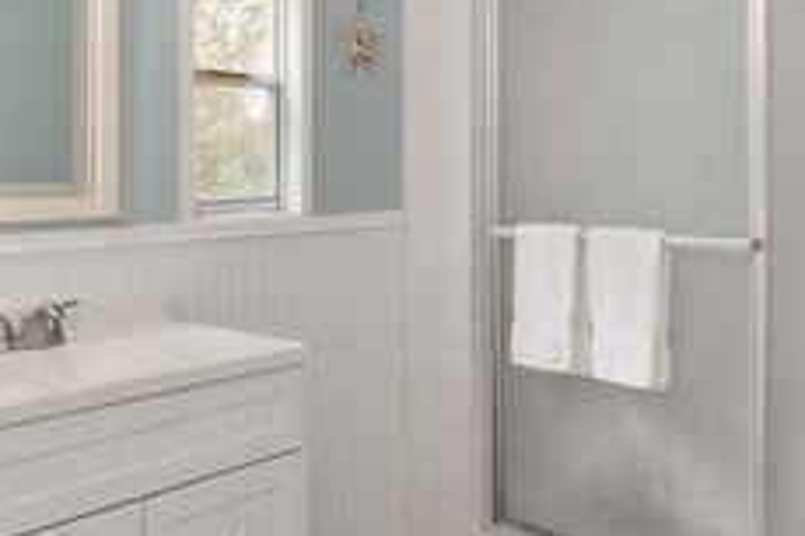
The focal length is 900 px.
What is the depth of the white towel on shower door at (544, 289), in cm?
238.5
